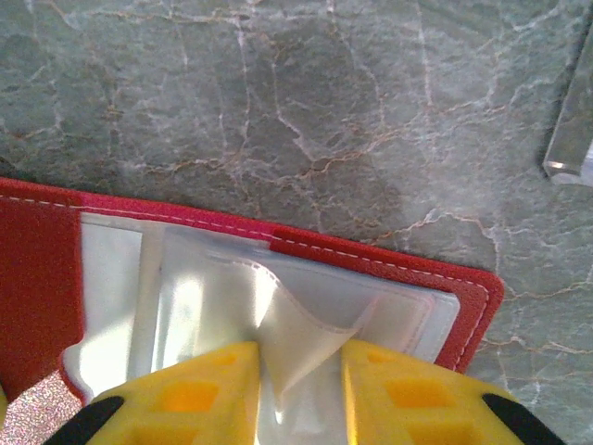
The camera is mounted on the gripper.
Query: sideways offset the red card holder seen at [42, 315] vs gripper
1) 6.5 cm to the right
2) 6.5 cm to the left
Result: 2) 6.5 cm to the left
